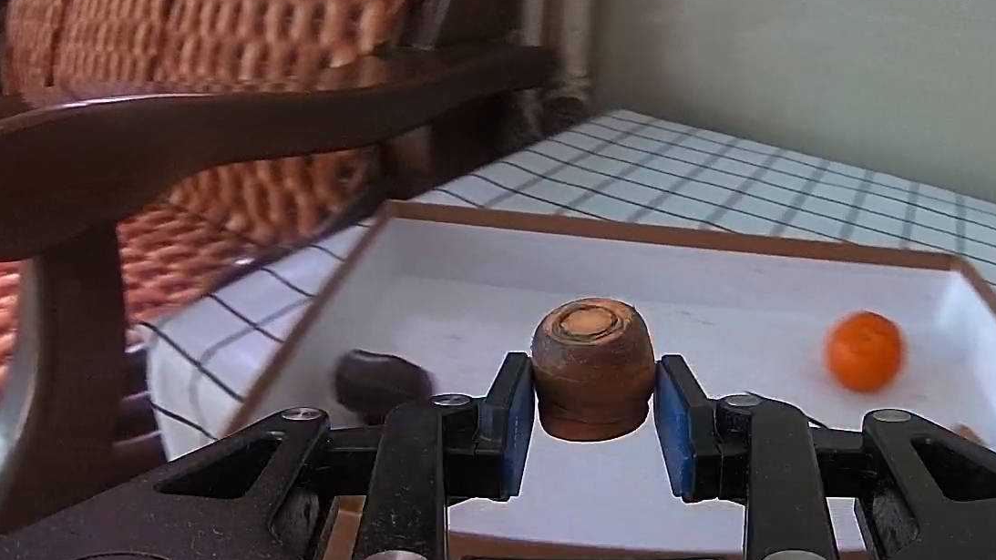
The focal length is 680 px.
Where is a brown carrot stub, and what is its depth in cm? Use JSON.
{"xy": [594, 362], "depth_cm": 13.1}
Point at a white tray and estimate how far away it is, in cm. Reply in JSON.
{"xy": [451, 251], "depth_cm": 36.3}
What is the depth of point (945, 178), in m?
0.63
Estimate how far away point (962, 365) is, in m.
0.33
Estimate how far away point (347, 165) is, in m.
0.65
